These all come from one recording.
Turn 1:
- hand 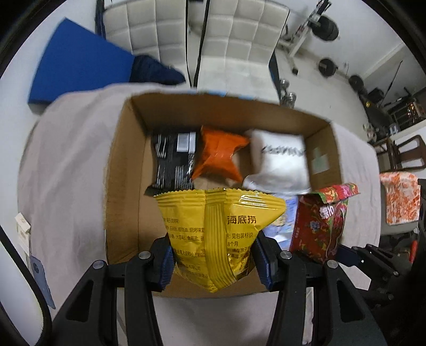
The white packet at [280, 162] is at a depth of 0.232 m.
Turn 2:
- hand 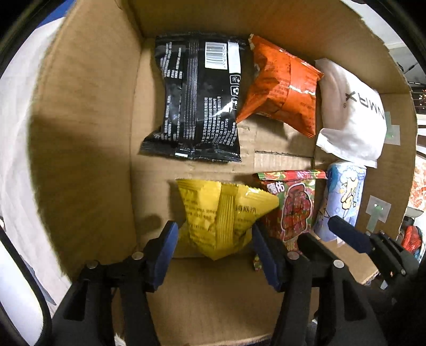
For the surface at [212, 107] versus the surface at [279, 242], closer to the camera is the surface at [279, 242].
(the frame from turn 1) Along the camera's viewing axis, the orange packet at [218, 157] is 0.236 m out.
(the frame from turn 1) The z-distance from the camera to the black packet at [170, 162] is 0.246 m.
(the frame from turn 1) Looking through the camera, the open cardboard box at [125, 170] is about 0.198 m away.
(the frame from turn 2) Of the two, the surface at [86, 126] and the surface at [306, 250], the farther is the surface at [306, 250].
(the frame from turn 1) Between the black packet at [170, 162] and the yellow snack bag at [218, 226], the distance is 0.187 m.
